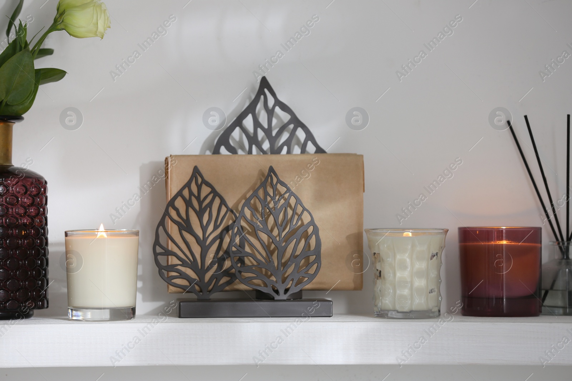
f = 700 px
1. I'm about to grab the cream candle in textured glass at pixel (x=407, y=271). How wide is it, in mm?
91 mm
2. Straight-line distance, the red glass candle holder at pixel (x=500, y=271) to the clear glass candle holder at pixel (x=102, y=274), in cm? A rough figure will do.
41 cm
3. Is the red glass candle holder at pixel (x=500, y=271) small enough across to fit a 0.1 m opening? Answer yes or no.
Yes
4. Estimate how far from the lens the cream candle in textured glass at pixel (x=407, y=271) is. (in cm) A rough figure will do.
72 cm
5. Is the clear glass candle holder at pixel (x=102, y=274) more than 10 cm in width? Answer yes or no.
No
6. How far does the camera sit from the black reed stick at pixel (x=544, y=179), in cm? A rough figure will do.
81 cm
